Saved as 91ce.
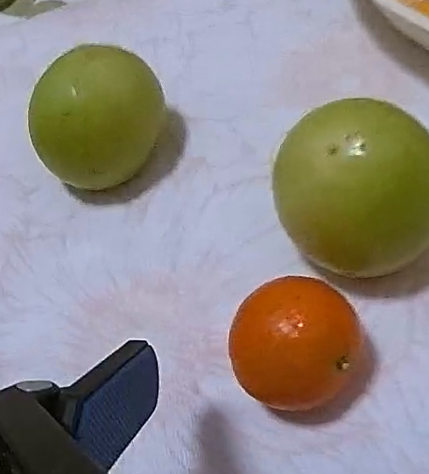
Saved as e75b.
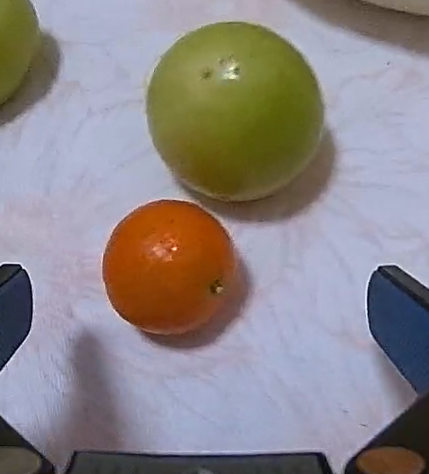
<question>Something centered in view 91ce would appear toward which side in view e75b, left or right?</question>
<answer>left</answer>
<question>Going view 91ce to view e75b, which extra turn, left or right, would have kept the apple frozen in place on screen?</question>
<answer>left</answer>
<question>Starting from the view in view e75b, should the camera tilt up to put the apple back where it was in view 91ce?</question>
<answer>yes</answer>
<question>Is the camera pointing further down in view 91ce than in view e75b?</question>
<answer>no</answer>
